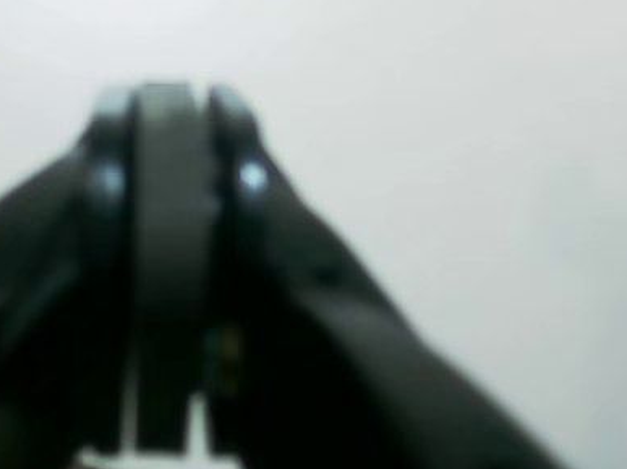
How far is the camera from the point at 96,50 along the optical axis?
0.185 m

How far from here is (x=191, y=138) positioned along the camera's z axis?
0.104 metres

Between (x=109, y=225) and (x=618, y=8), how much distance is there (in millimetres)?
165

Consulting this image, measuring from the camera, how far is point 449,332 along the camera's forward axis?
205 millimetres

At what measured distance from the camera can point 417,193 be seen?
0.672ft

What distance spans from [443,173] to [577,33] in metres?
0.048

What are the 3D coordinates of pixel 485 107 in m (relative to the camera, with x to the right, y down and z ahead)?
(0.038, -0.029, 0.211)

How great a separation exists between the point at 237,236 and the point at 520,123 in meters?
0.131

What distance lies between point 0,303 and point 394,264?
132 mm

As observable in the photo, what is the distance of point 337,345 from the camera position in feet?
0.261

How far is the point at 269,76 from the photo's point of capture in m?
0.196

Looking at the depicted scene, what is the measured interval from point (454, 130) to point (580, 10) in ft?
0.143

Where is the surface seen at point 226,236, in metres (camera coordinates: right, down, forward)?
(-0.010, 0.000, 0.100)

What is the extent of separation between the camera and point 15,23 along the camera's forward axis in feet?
0.591

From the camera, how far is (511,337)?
21.0cm

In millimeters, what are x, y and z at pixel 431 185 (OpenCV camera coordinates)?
(25, -11, 206)

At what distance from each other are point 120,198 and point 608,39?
0.517 ft

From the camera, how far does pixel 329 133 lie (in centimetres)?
20.0
